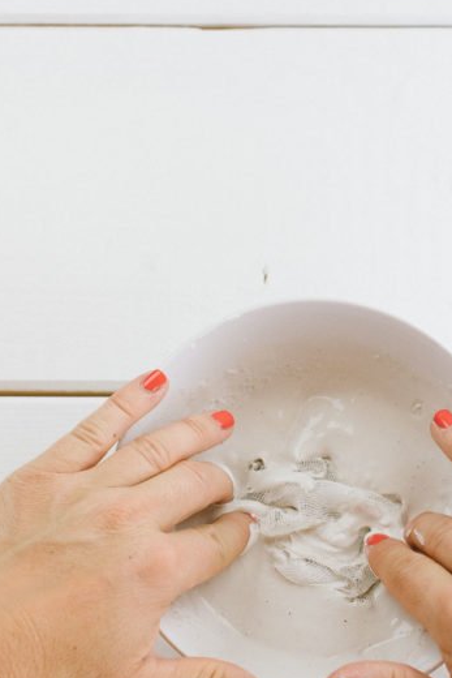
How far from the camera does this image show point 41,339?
707 millimetres

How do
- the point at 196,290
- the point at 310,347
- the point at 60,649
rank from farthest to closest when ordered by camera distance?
the point at 196,290 > the point at 310,347 > the point at 60,649

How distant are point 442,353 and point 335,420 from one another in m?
0.10

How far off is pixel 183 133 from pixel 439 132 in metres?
0.18

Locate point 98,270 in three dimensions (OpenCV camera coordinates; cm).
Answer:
(-9, -5, 72)

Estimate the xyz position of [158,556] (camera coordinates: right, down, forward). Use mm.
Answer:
(-34, 110, 528)

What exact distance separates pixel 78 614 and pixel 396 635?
0.60ft

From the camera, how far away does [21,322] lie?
71cm

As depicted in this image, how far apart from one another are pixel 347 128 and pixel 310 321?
20 cm

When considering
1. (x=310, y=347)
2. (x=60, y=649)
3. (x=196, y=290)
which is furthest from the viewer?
(x=196, y=290)

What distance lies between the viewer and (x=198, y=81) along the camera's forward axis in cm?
74

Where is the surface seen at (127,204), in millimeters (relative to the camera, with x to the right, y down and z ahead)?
(-67, -92, 725)

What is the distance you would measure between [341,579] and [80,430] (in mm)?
173

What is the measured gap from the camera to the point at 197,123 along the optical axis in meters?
0.73

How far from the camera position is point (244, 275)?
0.70 meters

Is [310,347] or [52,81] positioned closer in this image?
[310,347]

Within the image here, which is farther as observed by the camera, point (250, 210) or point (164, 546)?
point (250, 210)

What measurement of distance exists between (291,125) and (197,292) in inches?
5.3

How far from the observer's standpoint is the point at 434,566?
20.7 inches

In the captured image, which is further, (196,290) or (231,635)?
(196,290)

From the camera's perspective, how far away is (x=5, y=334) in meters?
0.71

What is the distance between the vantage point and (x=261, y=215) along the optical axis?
0.71 meters

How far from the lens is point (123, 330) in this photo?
703 millimetres
